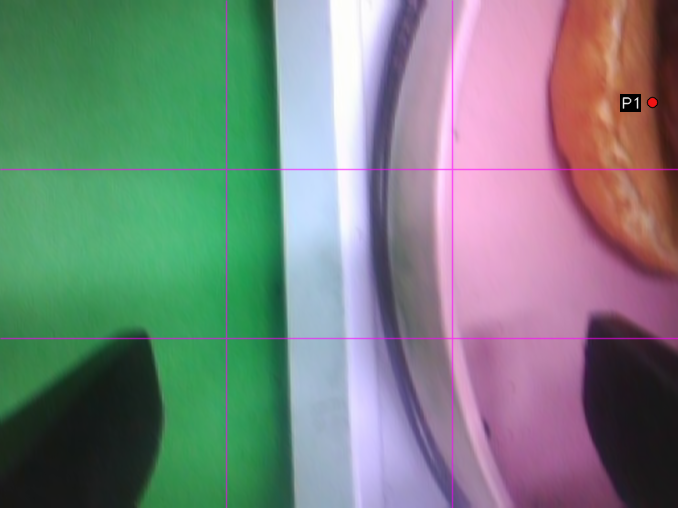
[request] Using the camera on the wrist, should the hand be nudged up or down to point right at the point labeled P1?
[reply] Up.
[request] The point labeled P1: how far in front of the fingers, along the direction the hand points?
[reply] Approx. 7.1 centimetres.
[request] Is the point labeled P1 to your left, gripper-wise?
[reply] No.
